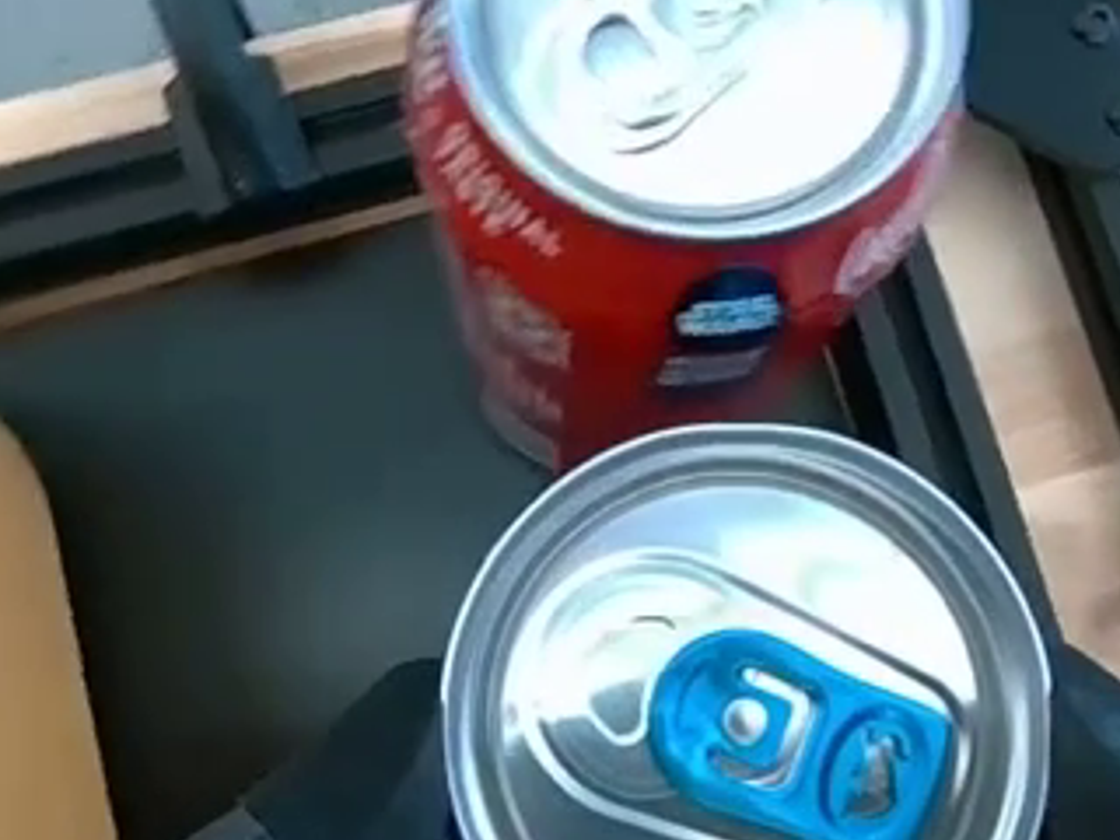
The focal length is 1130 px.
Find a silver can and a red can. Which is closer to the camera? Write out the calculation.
Silver can: at (750, 673), depth ≈ 9.1 cm
Red can: at (687, 50), depth ≈ 11.6 cm
Comparison: 9.1 < 11.6
Closer: silver can
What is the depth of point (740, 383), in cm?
14.6
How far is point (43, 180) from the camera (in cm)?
22.0
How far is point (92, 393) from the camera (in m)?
0.232
